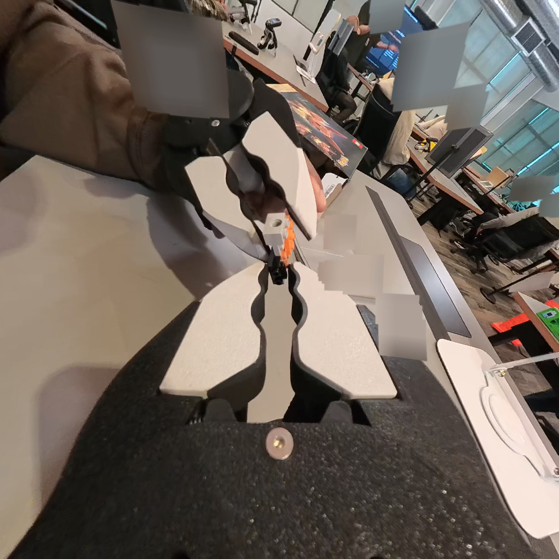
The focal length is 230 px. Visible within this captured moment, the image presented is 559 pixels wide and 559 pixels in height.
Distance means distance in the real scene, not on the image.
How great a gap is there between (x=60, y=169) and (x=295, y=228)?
28.4 centimetres

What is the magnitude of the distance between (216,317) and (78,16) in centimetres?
51.6

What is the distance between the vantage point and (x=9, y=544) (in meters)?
0.113

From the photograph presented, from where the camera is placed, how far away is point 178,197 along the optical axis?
0.977ft

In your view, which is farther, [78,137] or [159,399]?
[78,137]

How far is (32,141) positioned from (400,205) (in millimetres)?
791

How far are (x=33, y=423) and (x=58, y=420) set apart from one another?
11 millimetres

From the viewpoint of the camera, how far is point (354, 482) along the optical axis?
45mm

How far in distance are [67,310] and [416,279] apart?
543 mm

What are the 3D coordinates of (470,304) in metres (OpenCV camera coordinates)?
(2.199, 0.284, 2.703)

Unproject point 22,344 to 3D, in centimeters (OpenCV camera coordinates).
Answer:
(-16.9, 4.3, 15.4)

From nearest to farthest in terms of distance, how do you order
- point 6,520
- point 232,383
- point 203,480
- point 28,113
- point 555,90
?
point 203,480, point 232,383, point 6,520, point 28,113, point 555,90

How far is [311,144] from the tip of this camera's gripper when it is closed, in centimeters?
39.8

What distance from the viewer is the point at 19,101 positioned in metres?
0.219

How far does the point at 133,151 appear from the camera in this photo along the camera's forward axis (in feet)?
0.810

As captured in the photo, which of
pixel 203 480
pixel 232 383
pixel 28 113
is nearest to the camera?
pixel 203 480

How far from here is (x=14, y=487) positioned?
0.122 m

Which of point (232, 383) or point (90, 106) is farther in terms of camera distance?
point (90, 106)

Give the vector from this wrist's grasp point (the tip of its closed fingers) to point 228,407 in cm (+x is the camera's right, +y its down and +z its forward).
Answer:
(-1.2, 4.1, -8.5)

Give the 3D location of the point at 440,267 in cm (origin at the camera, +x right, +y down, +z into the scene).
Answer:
(40.1, -2.9, 58.6)

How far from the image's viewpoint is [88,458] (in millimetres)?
50

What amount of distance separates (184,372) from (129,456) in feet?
0.069

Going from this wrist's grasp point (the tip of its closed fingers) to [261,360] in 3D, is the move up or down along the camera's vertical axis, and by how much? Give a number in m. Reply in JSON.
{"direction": "down", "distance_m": 0.033}

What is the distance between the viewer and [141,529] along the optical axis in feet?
0.128

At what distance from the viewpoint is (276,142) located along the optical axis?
150 millimetres

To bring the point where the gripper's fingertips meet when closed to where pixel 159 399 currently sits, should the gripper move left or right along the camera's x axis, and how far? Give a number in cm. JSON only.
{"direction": "left", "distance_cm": 3.1}

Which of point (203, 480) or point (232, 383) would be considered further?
point (232, 383)
